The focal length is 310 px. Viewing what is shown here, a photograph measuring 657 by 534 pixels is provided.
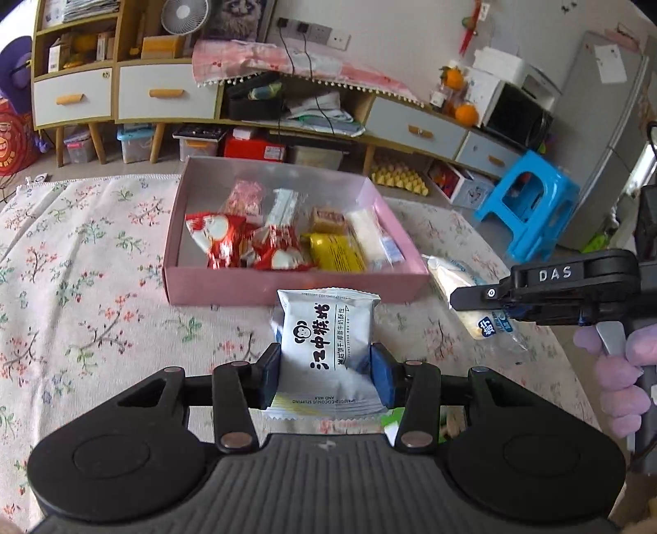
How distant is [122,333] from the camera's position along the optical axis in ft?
0.54

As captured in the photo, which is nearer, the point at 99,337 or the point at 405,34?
the point at 99,337

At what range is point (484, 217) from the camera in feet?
3.62

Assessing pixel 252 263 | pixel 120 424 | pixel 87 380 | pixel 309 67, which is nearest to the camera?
pixel 120 424

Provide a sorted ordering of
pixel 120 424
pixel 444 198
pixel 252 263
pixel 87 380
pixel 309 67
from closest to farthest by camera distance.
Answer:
pixel 120 424
pixel 87 380
pixel 252 263
pixel 309 67
pixel 444 198

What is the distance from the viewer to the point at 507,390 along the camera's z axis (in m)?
0.08

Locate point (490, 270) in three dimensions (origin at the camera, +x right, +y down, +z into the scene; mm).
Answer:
(209, -9, 352)

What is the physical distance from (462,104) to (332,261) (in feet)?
3.27

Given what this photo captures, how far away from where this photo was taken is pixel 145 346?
0.546ft

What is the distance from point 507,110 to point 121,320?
121.0 cm

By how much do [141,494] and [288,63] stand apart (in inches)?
35.29

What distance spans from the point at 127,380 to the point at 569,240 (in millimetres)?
1757

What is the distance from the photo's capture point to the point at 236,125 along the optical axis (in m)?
0.82

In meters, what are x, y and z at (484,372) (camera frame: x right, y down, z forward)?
(0.052, 0.031, 0.087)

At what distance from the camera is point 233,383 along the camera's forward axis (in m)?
0.08

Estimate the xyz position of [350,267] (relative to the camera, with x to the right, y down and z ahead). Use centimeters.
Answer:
(1.9, -0.8, 24.5)

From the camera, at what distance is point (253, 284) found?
203 millimetres

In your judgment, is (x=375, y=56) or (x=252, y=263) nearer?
(x=252, y=263)

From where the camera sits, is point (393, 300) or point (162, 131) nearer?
point (393, 300)

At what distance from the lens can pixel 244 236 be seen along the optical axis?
0.676 feet

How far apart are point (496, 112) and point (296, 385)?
44.90 inches

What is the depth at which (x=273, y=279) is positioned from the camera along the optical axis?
203 mm
